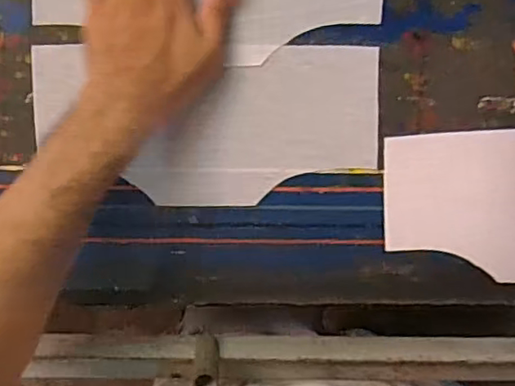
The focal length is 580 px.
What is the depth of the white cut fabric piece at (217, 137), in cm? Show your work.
Opposite edges: (34, 124), (378, 124)
Actual span ≈ 28.9 cm
Span in pixels = 378 - 34 = 344 px
Depth = focal length · actual span / span in pixels = 580 · 28.9 / 344 = 48.7 cm
